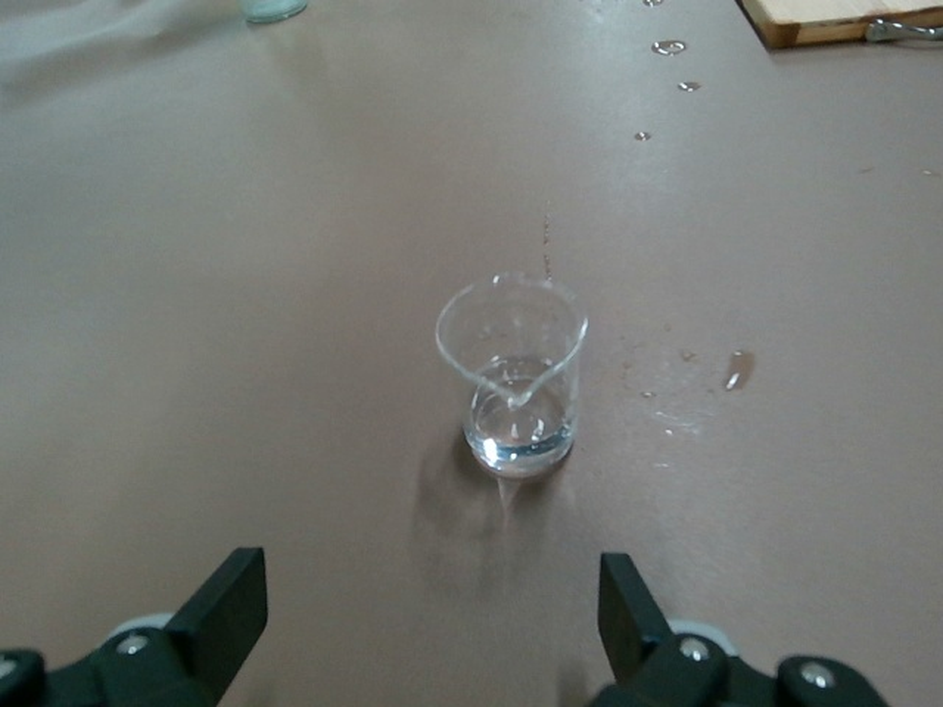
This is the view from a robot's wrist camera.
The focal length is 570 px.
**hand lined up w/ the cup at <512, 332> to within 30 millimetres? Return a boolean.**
false

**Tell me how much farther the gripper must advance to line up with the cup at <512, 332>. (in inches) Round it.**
4

